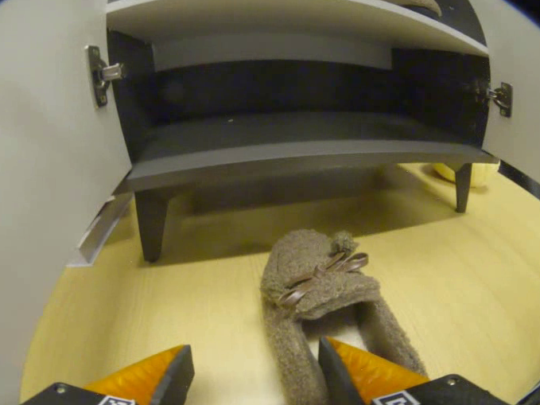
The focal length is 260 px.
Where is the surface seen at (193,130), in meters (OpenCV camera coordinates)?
(-0.096, -0.107, 0.306)

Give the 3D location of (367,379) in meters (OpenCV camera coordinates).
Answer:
(0.047, 0.088, 0.081)

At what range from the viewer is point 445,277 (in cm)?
22.8

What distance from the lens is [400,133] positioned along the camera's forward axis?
0.965 feet

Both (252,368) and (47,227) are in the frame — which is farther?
(252,368)

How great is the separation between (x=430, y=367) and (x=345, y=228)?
0.698ft

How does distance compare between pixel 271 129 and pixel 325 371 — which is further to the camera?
pixel 271 129

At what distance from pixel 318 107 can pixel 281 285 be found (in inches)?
14.71

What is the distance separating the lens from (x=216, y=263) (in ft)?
0.88

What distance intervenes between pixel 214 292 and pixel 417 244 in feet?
0.82

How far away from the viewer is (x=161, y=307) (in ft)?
0.70

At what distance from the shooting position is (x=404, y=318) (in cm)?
19.1

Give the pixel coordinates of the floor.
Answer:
(485, 284)

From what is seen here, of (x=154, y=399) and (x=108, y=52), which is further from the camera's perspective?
(x=108, y=52)

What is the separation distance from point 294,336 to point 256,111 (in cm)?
36.6

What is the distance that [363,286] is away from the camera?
16.1cm

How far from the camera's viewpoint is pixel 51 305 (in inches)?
7.75

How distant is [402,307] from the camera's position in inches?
7.99
